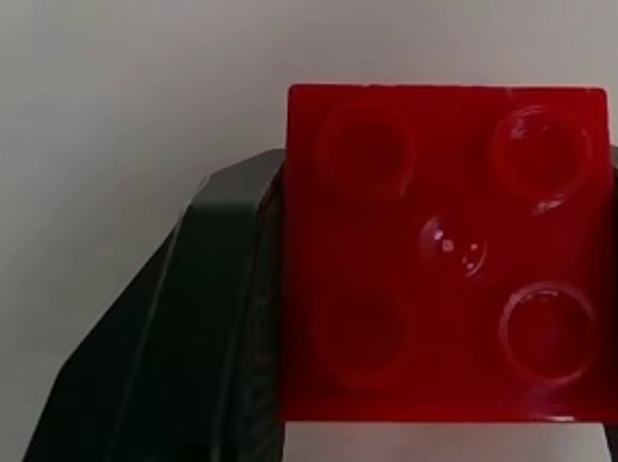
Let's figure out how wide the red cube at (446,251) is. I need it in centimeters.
approx. 3.1 centimetres
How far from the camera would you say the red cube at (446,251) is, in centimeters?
approx. 7.9 centimetres
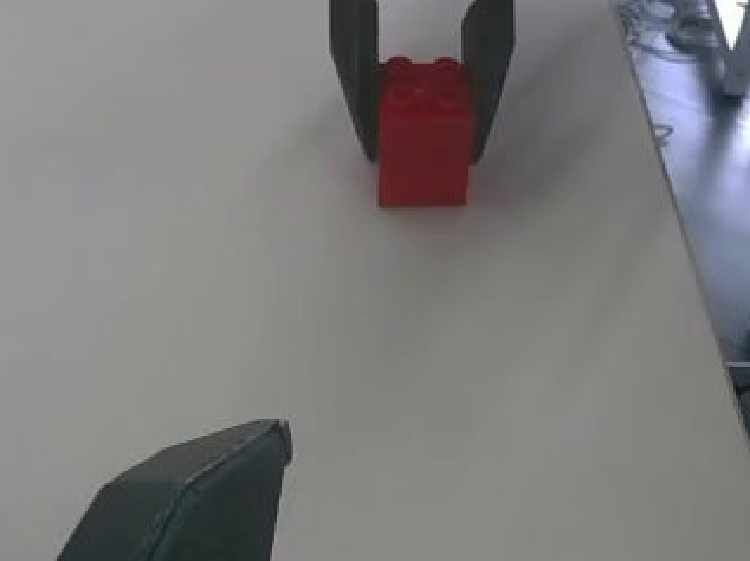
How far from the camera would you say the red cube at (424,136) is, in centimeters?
approx. 29.6 centimetres
